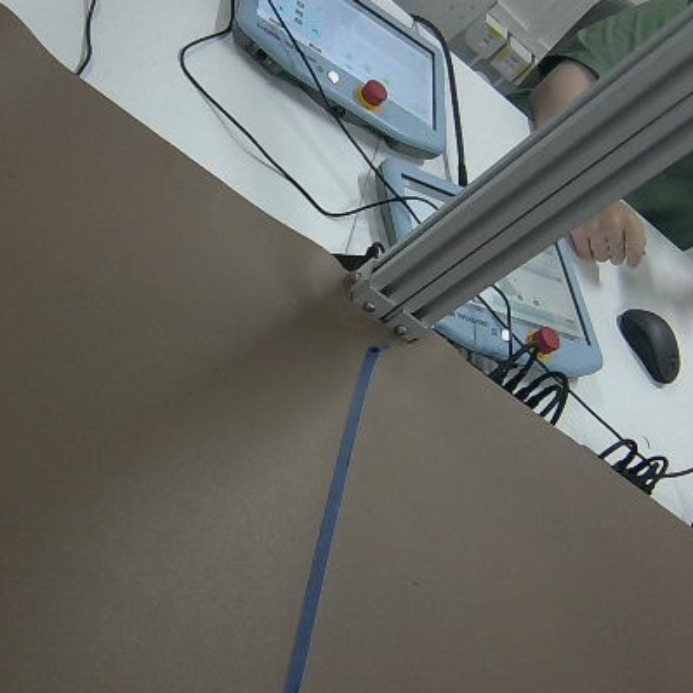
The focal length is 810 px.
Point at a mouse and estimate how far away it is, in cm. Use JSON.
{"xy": [645, 329], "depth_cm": 106.1}
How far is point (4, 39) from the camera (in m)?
0.545
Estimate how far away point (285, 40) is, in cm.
89.1
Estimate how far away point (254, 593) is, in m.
0.455
